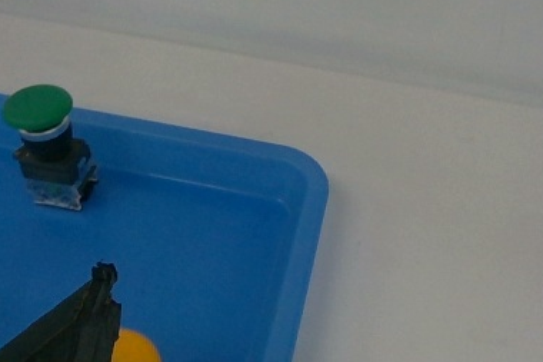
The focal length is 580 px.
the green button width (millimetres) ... 37
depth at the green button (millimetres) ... 316
